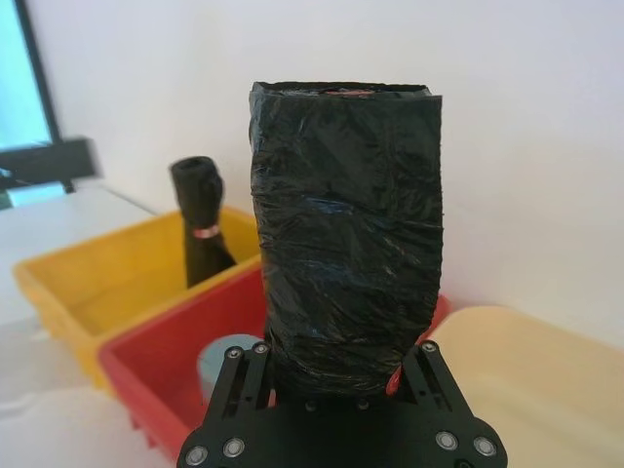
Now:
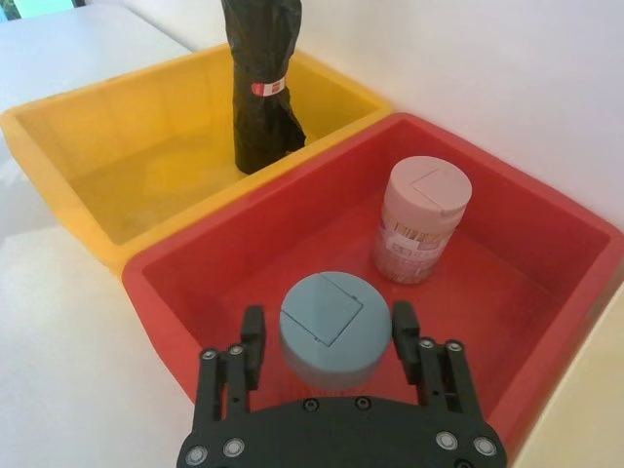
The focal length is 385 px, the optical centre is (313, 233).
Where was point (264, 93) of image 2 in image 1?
[203, 235]
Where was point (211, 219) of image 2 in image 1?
[162, 316]
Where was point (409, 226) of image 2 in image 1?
hidden
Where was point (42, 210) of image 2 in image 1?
[29, 337]
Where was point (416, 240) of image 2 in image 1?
hidden
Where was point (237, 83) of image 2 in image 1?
[184, 231]
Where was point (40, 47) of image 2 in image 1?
[35, 223]
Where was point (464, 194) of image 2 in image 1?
hidden
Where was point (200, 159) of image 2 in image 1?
[159, 289]
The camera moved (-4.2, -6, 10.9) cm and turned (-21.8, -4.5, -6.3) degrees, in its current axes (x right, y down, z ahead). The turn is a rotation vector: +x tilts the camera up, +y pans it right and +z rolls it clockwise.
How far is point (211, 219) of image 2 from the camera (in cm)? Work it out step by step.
Match in image 1: (162, 316)
Lens distortion: small
Corrected for the turn = (162, 316) rotated by (21.8, 4.5, 6.3) degrees = (196, 153)
Parallax in y = 153 − 219 = -66 px
Pixels from centre = 153 − 233 = -80 px
Depth = (focal length × move down − pixels from centre × move ahead) / parallax = (385 × (-6) − (-80) × 10.9) / (-66) = (-2310 − (-872)) / (-66) = -1438 / (-66) = 21.8 cm
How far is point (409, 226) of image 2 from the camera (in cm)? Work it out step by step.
Match in image 1: hidden, so can't triangulate
Depth by eye ≈ 23.0 cm
